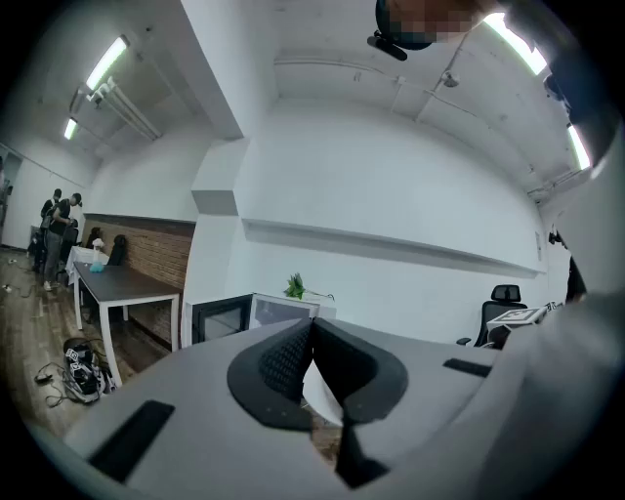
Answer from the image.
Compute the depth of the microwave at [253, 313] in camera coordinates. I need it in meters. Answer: Roughly 0.66 m.
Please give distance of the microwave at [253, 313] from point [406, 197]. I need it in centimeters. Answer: Roughly 138 cm.
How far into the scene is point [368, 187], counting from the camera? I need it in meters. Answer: Roughly 1.10 m.
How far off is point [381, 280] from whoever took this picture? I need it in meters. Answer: Roughly 1.14 m.
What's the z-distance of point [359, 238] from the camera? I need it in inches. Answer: Roughly 47 in.
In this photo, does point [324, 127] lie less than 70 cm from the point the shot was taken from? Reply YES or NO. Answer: NO.
